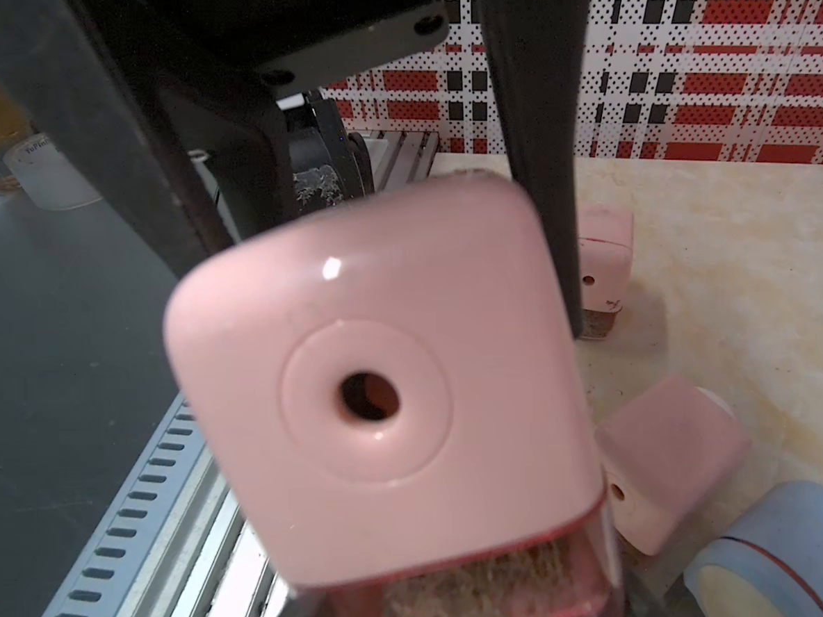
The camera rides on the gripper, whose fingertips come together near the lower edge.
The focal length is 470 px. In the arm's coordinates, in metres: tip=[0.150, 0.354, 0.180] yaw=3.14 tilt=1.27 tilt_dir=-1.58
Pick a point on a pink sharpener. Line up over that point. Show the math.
Pink sharpener: pixel (675, 441)
Where the gripper would land: (467, 609)
Offset right in the image ≈ 0.101 m
Offset up in the image ≈ 0.099 m
Image right, in the arm's axes = (cos(yaw), sin(yaw)) = (cos(3.14), sin(3.14)) = (-1.000, 0.002)
Image up, in the arm's axes = (-sin(yaw), cos(yaw)) = (-0.002, -1.000)
Move = offset right * image right + offset up * image up = 0.101 * (-1.000, 0.002) + 0.099 * (-0.002, -1.000) = (-0.101, -0.099) m
Goal = tip + move = (0.150, 0.354) + (-0.101, -0.099) = (0.049, 0.255) m
Length of the move = sqrt((-0.101)^2 + (-0.099)^2) = 0.141 m
Lined up to begin with (within 0.02 m)? 0.141 >= 0.02, so no
